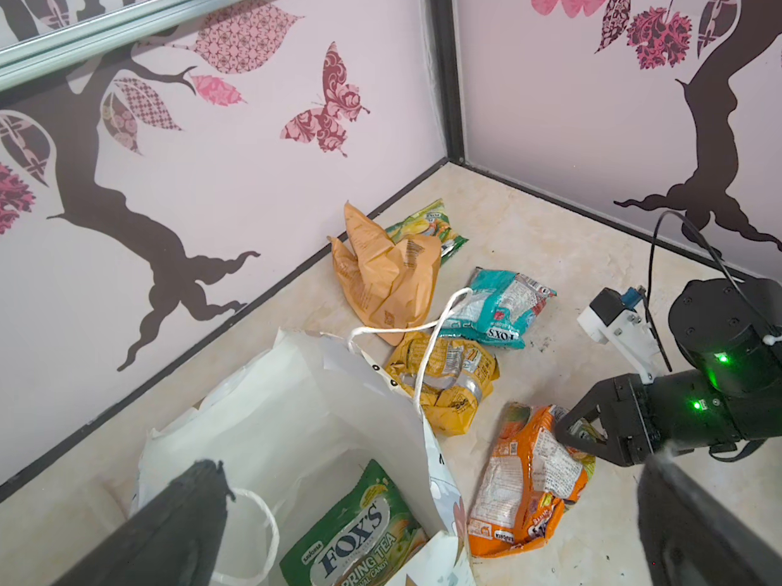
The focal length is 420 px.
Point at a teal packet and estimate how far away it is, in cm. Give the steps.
Location: (492, 317)
Edge pixels: (480, 342), (520, 274)
Apparent span = sqrt((520 - 480)^2 + (342 - 274)^2) = 79 px
Real span: about 11.4 cm
Depth = focal length * real span / apparent span = 420 * 11.4 / 79 = 60.6 cm
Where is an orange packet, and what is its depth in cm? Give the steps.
Location: (534, 478)
Edge pixels: (484, 470), (575, 501)
Apparent span = sqrt((575 - 484)^2 + (501 - 470)^2) = 96 px
Real span: about 9.3 cm
Depth = focal length * real span / apparent span = 420 * 9.3 / 96 = 40.7 cm
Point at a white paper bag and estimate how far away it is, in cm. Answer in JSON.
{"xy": [307, 415], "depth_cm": 39.3}
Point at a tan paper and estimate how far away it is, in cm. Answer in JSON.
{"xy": [387, 275], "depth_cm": 64.0}
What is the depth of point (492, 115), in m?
0.879
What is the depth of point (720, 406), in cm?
32.5
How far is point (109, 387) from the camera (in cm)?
63.5
